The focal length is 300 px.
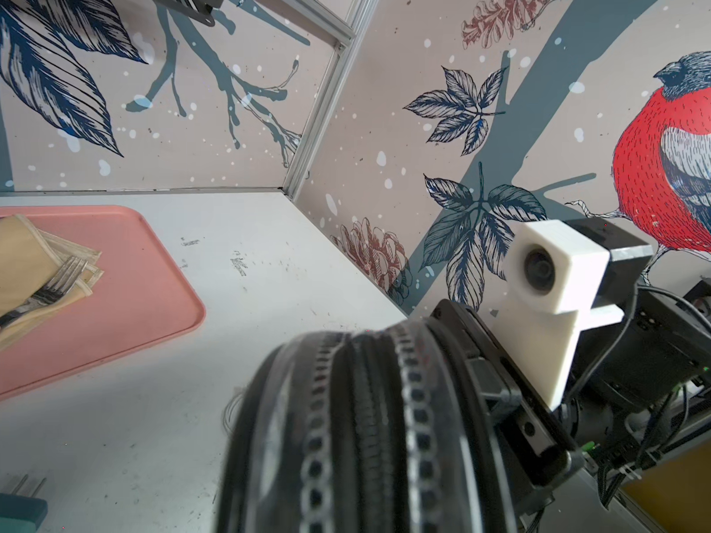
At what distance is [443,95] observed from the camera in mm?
645

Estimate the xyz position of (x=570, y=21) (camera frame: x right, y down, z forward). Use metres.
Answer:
(0.378, -0.403, 0.499)

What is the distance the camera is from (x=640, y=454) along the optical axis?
0.21 m

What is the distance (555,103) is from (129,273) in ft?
2.51

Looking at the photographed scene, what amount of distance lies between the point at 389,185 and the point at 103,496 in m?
0.69

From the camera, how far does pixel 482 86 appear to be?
0.60 meters

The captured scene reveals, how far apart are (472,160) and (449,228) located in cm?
14.9

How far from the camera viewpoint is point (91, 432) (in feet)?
1.02

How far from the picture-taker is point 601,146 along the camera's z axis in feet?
1.67

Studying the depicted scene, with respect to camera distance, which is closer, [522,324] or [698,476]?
[522,324]

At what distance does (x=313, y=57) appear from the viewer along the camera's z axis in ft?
2.36

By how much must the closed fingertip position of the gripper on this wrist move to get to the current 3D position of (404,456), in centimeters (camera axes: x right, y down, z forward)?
(0.5, -1.2, -3.4)

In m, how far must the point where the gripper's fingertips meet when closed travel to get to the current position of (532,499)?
0.10

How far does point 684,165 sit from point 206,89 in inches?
34.01

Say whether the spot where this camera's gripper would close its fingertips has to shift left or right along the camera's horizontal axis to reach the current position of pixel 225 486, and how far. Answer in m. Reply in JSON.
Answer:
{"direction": "left", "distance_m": 0.031}

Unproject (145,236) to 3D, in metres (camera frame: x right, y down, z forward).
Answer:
(-0.347, -0.048, 0.517)

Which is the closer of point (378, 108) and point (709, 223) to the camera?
point (709, 223)

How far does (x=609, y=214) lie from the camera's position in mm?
525

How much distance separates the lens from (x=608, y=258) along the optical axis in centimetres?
11.2

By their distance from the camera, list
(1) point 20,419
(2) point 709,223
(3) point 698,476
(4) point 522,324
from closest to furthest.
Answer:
(4) point 522,324
(1) point 20,419
(2) point 709,223
(3) point 698,476

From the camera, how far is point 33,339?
342mm

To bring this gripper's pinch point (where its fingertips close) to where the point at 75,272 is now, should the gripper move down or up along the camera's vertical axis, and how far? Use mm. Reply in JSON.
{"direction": "up", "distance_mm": 42}

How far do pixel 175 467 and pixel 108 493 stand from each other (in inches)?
2.05

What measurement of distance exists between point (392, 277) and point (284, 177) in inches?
17.05

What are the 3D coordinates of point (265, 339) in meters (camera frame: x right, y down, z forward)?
(-0.142, 0.109, 0.487)

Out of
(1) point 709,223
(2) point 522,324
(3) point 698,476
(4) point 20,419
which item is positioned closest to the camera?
(2) point 522,324

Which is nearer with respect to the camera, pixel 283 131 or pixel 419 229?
pixel 419 229
